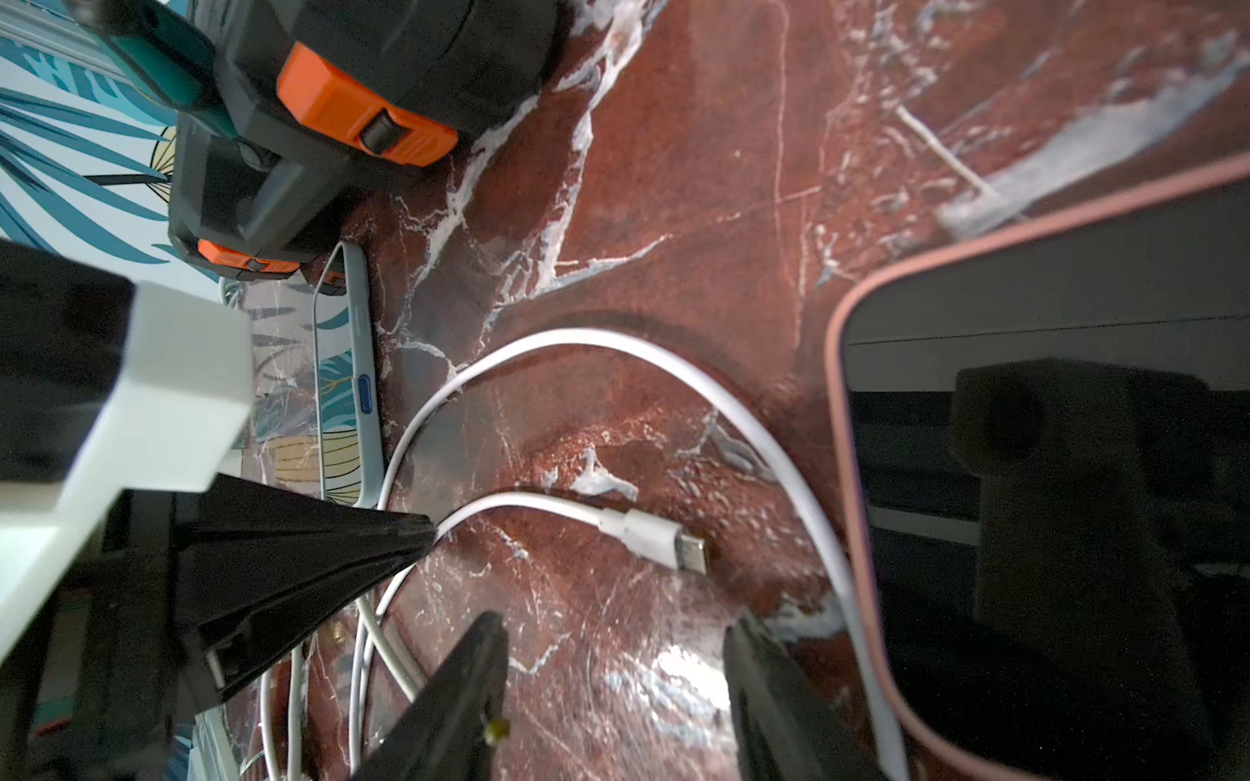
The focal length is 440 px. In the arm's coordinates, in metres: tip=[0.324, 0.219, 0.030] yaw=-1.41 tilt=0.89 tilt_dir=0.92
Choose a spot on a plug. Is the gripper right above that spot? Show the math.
Plug: at (667, 537)
Where the gripper would land: (671, 608)
Offset right in the image ≈ 0.002 m
Offset up in the image ≈ 0.017 m
Image right, in the arm's axes = (cos(yaw), sin(yaw)) = (cos(-1.41), sin(-1.41)) = (0.160, -0.987)
Image up, in the arm's axes = (-sin(yaw), cos(yaw)) = (0.987, 0.160)
Move = offset right * image right + offset up * image up = 0.002 * (0.160, -0.987) + 0.017 * (0.987, 0.160) = (0.017, 0.001) m
New position = tip + move = (0.324, 0.219) + (0.017, 0.001) = (0.341, 0.220) m
Distance to move = sqrt(0.017^2 + 0.001^2) = 0.017 m
Lined up (within 0.02 m)? 0.017 < 0.02, so yes
